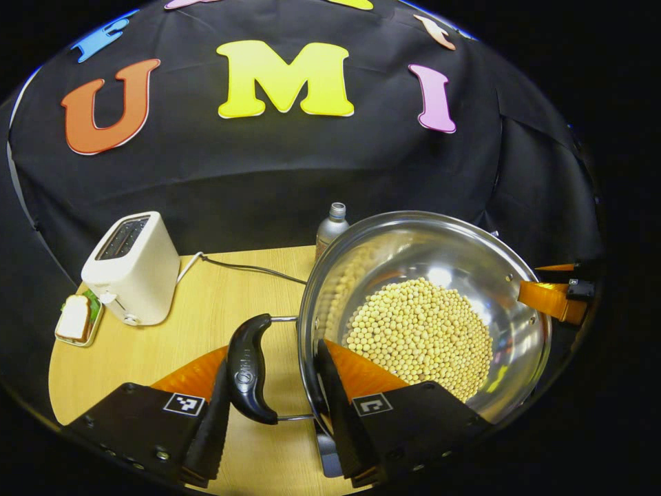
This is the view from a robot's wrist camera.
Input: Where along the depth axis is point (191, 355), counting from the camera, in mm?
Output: 264 mm
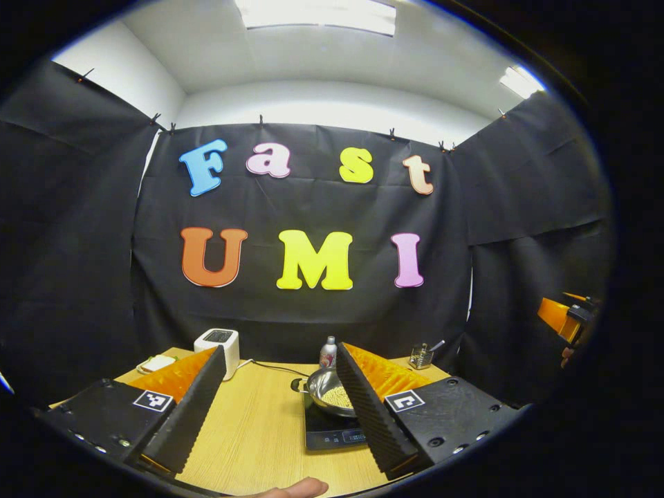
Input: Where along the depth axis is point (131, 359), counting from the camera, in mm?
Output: 561 mm
